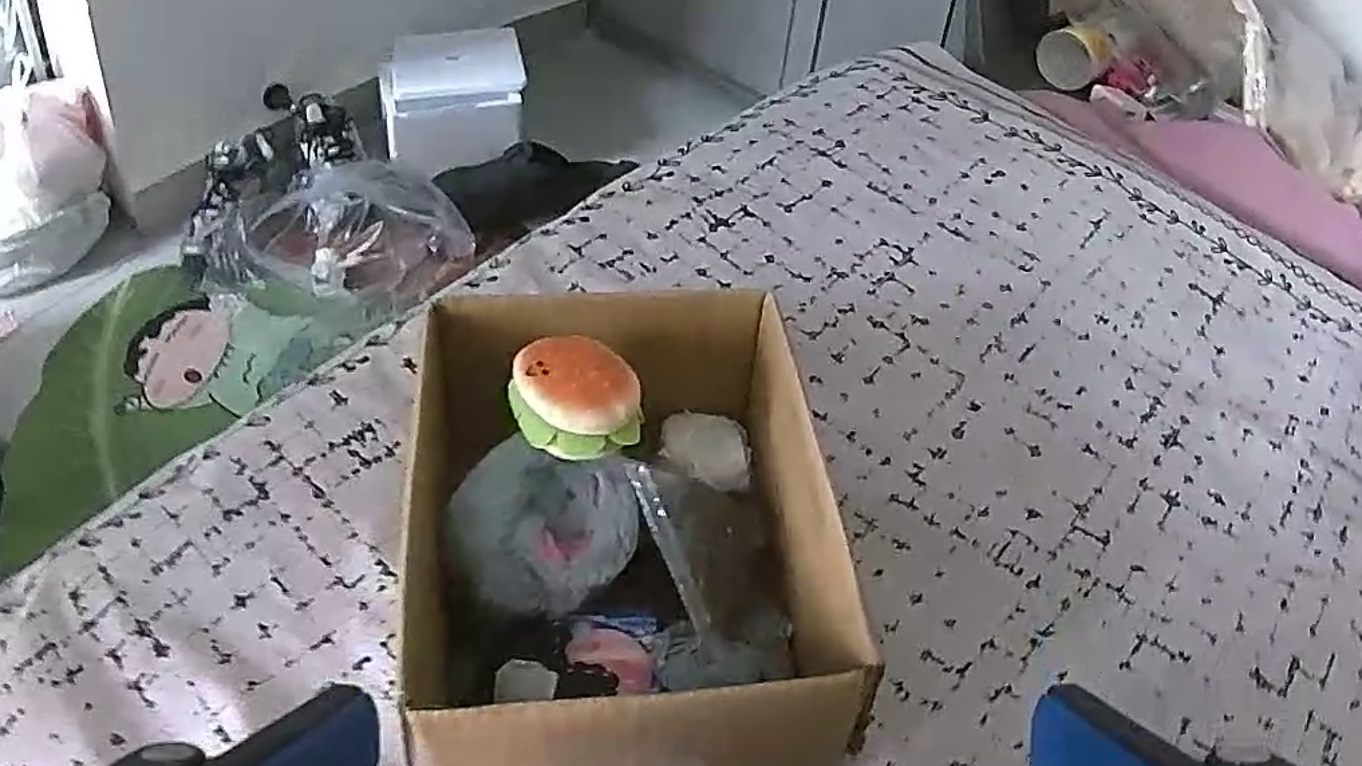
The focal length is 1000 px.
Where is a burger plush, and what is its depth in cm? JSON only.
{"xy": [575, 394], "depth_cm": 36.8}
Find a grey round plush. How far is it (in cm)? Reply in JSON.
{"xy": [539, 528], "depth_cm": 37.5}
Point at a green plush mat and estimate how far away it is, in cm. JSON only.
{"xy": [158, 379], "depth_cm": 105.2}
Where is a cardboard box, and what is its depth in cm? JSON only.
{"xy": [634, 746], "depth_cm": 30.7}
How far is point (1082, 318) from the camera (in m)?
0.572
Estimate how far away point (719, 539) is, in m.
0.394
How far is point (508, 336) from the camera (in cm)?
42.4
